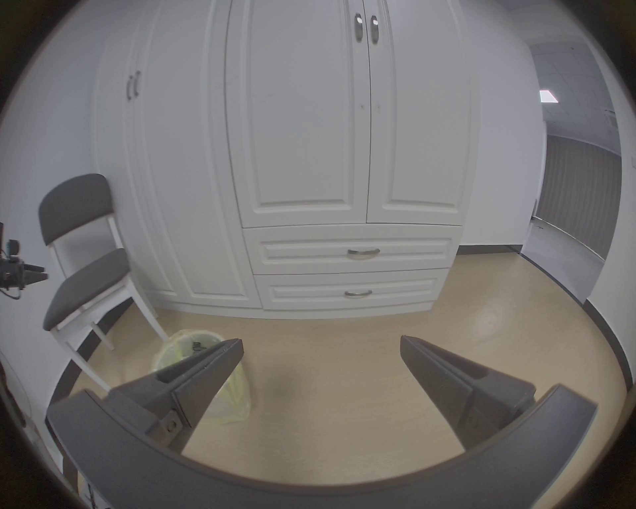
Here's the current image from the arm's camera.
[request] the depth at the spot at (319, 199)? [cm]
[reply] 48.9
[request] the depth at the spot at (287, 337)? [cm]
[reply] 67.1
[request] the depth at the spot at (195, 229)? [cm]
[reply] 52.3
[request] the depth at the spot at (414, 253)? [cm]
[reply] 57.6
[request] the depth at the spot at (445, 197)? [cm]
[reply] 47.5
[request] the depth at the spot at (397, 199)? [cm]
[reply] 48.6
